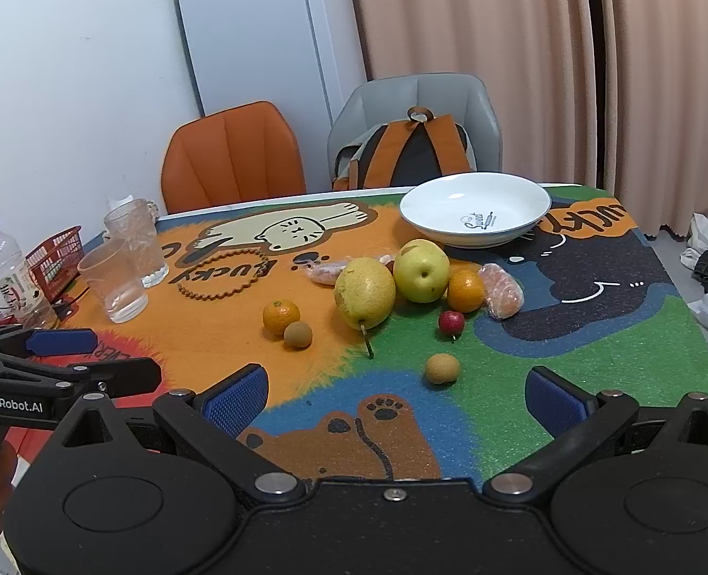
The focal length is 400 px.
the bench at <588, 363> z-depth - 0.29 metres
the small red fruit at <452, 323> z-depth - 0.35 metres
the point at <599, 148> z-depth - 1.43 metres
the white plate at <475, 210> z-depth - 0.55 metres
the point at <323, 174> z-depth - 1.33 metres
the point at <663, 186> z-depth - 1.40 metres
